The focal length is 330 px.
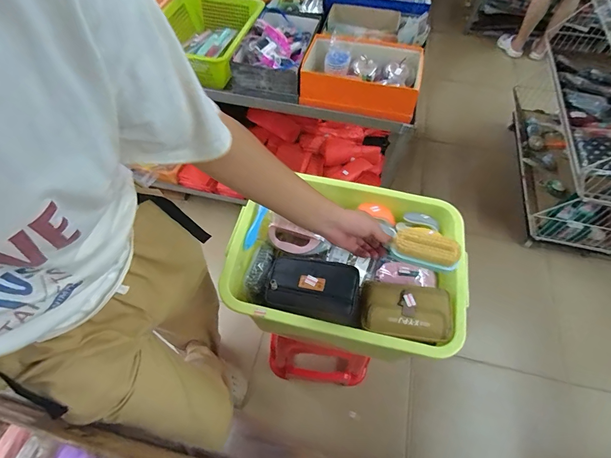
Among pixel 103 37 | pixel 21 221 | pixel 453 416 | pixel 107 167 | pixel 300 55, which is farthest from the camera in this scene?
pixel 453 416

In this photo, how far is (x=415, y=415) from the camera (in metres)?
1.186

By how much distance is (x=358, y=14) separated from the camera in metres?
1.101

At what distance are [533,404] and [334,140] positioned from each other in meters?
1.336

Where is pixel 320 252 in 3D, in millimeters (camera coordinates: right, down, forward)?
(39, 59, 821)

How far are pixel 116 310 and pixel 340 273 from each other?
39.2cm

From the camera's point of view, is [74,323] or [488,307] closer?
[74,323]

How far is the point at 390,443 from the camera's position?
3.733 feet

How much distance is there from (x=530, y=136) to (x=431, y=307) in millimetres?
1530

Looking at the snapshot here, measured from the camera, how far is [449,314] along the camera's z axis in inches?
24.93

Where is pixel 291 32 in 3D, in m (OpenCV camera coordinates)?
(-0.048, -0.662, 1.102)

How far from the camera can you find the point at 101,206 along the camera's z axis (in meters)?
0.363

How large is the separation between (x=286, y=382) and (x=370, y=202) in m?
0.852

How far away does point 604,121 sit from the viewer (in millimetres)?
1307

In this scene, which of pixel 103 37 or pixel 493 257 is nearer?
pixel 103 37

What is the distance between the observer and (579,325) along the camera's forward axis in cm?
132.5

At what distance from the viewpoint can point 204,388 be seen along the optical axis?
63.6 centimetres

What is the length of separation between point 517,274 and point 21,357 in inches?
66.80

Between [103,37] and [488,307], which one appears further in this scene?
[488,307]

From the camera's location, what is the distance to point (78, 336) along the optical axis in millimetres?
484

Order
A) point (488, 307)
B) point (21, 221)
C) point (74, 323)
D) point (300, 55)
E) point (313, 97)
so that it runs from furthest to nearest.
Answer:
point (488, 307) → point (300, 55) → point (313, 97) → point (74, 323) → point (21, 221)

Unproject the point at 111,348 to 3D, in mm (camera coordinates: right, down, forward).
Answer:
(-298, 184, 503)

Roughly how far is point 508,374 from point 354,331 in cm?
101.9
